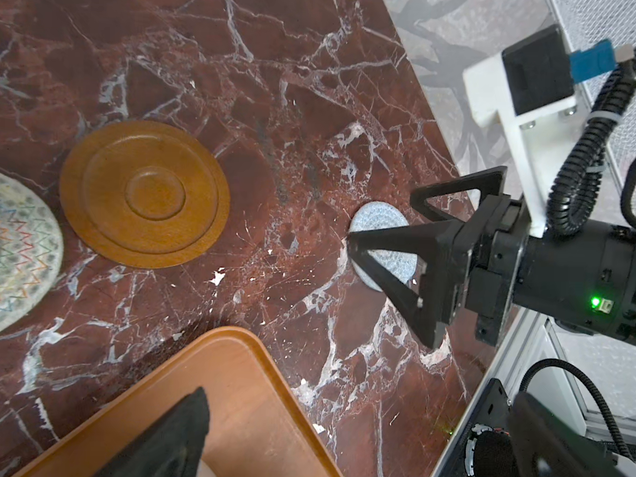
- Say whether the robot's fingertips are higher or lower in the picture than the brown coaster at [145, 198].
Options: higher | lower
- lower
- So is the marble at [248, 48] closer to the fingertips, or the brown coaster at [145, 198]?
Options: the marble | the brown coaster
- the brown coaster
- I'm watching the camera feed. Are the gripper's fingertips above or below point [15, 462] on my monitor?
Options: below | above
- above
